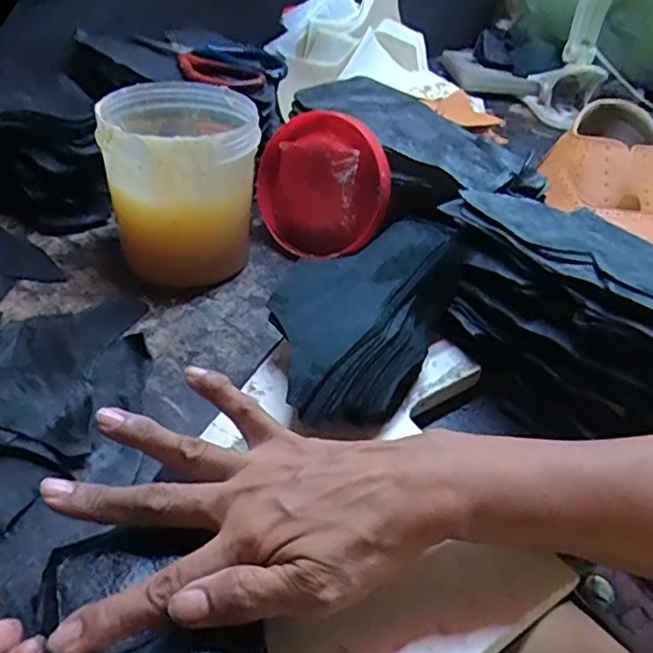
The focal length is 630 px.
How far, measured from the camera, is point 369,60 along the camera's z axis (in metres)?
0.84

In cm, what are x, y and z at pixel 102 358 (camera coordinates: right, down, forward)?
(-15.6, 2.3, 44.0)

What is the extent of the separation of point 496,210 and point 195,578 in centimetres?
31.2

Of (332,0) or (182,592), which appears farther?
(332,0)

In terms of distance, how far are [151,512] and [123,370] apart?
17.2 cm

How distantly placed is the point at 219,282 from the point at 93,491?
0.26 meters

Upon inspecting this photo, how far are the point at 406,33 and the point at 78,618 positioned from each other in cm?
84.3

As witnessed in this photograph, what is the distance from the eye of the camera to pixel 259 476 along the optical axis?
0.29 m

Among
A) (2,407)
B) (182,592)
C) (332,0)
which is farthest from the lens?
(332,0)

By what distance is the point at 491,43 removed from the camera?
99.1 cm

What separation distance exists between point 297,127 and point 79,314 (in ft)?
0.76

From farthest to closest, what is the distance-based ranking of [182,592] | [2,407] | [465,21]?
[465,21] > [2,407] > [182,592]

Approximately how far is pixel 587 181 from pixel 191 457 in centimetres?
50.2

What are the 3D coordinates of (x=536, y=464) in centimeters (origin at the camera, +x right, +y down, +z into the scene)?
(9.8, 6.4, 29.4)

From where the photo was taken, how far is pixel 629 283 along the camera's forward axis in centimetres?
37.4

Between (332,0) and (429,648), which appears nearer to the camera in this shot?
(429,648)

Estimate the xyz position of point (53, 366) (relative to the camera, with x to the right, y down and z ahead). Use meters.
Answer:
(-0.186, 0.027, 0.430)

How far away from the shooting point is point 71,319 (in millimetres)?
474

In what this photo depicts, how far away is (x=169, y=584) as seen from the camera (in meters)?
0.26

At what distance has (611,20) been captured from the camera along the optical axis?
3.106 ft

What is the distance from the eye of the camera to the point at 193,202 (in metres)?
0.47

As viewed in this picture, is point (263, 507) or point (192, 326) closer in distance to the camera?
point (263, 507)

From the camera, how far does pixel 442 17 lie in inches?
37.38
